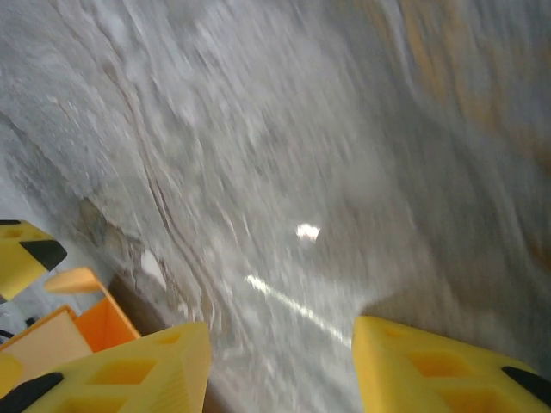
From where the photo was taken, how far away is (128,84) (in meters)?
0.128

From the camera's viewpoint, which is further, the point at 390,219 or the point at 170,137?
the point at 170,137

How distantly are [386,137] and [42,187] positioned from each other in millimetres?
262

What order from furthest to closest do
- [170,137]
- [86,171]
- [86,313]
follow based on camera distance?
[86,313] → [86,171] → [170,137]

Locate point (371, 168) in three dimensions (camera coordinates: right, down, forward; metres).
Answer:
(0.021, -0.009, 0.076)

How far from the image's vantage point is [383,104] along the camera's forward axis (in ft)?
0.228

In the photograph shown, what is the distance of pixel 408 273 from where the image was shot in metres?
0.079

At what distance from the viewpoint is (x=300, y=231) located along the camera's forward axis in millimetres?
96

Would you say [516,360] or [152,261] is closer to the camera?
[516,360]

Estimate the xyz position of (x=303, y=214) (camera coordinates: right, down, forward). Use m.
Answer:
(0.007, 0.002, 0.093)

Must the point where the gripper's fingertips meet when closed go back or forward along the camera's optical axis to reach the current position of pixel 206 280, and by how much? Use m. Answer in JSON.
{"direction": "forward", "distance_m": 0.045}

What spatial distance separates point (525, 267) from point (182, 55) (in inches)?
4.09

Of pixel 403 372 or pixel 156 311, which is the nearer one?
pixel 403 372

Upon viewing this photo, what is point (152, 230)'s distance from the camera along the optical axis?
0.154 meters

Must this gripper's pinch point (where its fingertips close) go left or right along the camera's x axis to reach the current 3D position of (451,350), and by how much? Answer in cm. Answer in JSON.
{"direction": "right", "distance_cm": 3.6}

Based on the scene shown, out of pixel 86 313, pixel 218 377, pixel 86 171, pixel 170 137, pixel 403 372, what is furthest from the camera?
pixel 86 313

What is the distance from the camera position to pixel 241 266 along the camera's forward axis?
4.71 inches

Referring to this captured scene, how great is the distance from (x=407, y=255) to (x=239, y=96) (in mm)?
61

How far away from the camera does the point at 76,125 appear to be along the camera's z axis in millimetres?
171

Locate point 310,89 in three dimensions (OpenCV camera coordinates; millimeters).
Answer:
(8, -28, 79)

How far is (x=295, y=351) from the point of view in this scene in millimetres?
116

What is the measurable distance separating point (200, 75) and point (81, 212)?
0.152m

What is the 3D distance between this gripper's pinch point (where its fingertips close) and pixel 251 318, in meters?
0.035

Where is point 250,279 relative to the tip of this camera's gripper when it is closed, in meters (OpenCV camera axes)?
(-0.010, -0.010, 0.025)

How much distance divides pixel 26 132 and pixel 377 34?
0.820 ft

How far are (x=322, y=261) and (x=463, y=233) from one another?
0.038 meters

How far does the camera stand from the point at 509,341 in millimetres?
69
